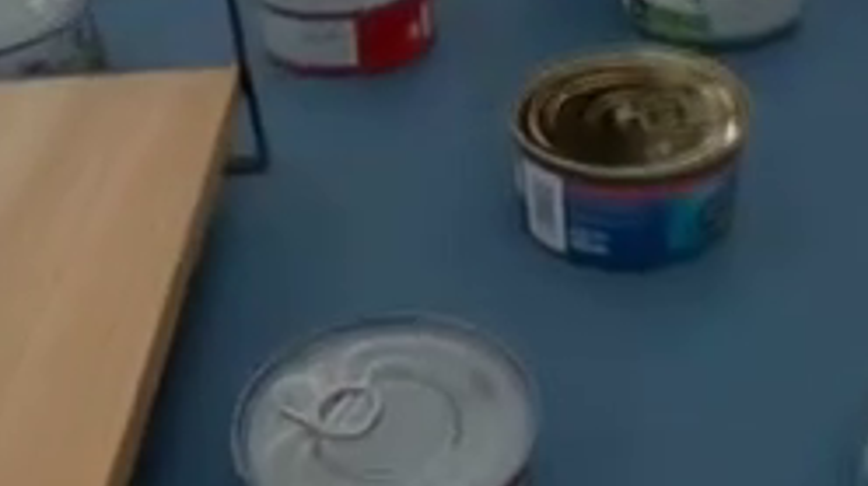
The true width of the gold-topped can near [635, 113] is 7.4 cm.
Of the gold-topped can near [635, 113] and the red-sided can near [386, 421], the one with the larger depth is the gold-topped can.
